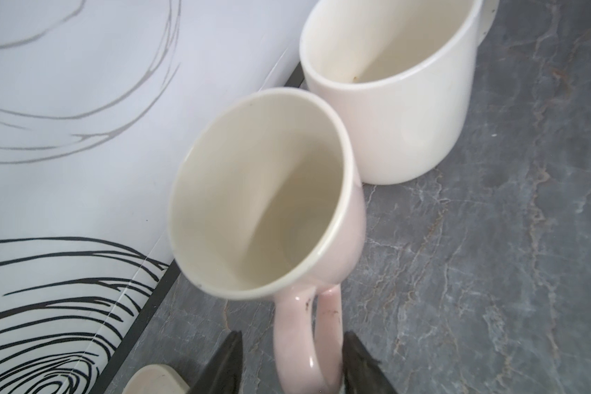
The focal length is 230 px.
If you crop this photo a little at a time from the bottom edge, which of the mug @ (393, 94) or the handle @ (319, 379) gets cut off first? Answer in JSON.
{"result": "the handle"}

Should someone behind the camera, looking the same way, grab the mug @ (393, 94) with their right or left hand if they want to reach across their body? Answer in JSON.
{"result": "left"}

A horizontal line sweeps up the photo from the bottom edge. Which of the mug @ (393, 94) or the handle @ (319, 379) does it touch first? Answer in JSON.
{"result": "the handle"}

